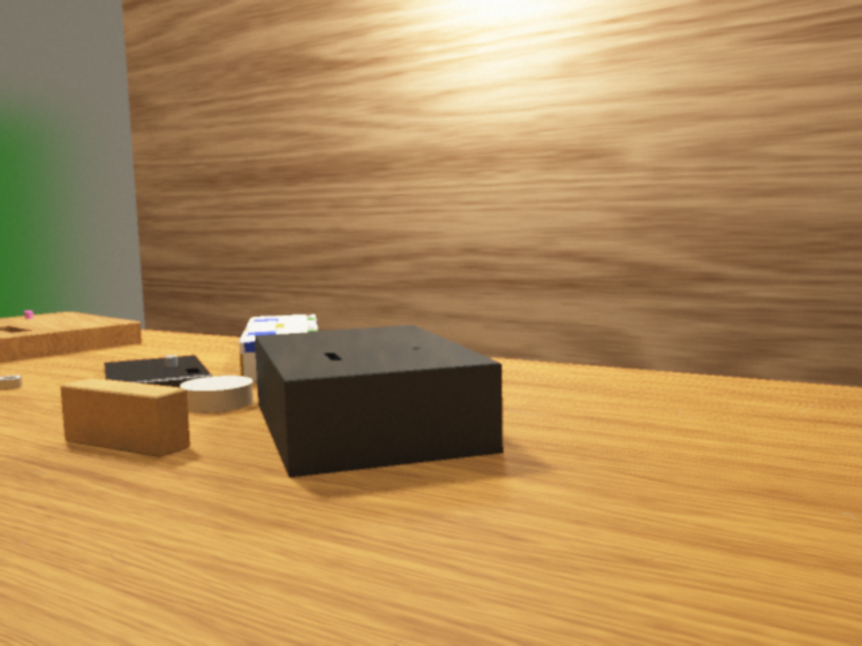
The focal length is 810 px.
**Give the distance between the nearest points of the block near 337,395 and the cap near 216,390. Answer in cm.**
0.4 cm.

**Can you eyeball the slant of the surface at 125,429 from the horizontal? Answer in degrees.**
90 degrees.

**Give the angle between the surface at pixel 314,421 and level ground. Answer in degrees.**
90 degrees.

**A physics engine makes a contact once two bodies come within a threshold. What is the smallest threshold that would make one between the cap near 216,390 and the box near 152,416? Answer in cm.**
5.4 cm.

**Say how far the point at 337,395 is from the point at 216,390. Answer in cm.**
14.2 cm.

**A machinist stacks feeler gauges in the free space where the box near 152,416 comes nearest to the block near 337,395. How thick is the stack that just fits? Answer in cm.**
3.9 cm.

